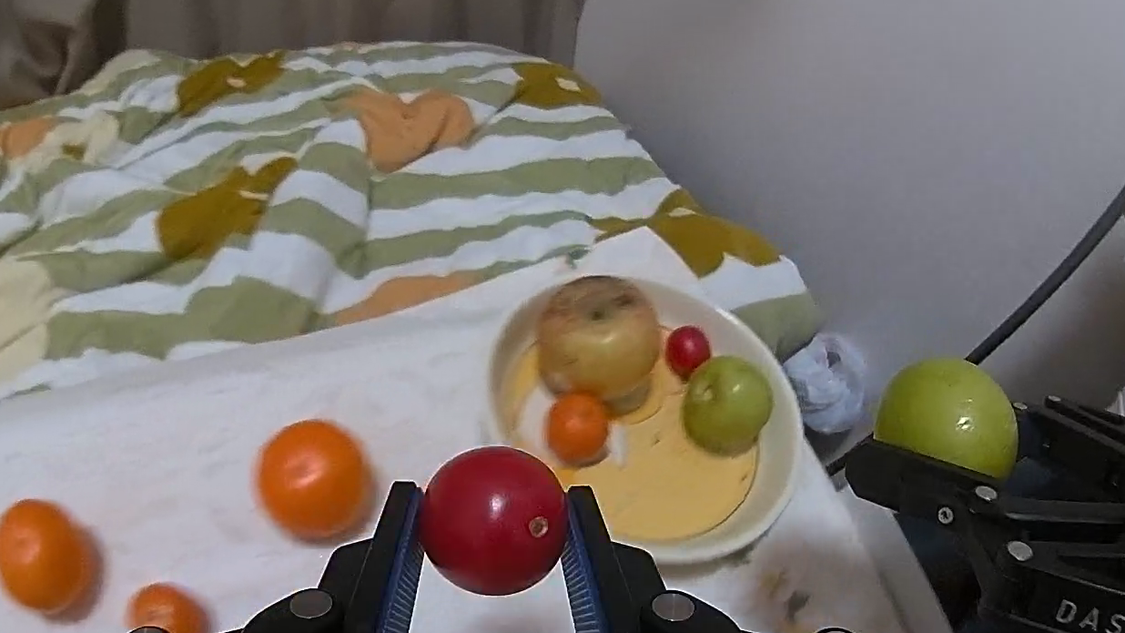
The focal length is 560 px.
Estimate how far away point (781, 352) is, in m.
0.596
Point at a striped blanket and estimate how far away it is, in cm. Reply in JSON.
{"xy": [225, 201], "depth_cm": 64.3}
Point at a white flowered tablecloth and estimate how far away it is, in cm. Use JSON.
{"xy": [179, 520], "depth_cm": 25.6}
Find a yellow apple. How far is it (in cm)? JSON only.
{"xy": [596, 342], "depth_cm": 29.0}
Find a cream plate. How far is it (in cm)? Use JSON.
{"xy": [760, 502], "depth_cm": 28.5}
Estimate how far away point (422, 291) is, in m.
0.583
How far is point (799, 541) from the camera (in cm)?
29.1
